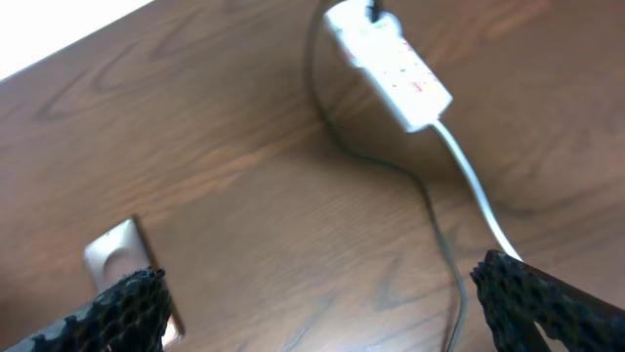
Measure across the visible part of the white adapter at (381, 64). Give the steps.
Real size ~ 6.9 cm
Edges: (366, 76), (409, 45)
Size in pixels = sqrt((409 - 366)**2 + (76 - 45)**2) = 53 px
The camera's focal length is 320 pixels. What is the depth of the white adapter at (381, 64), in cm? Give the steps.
Distance from the camera = focal length * real size / size in pixels = 320 * 6.9 / 53 = 41.7 cm
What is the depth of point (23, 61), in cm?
50.4
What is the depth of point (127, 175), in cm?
43.3
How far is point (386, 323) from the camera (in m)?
0.341
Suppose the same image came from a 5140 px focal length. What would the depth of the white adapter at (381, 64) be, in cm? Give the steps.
Distance from the camera = focal length * real size / size in pixels = 5140 * 6.9 / 53 = 669.2 cm
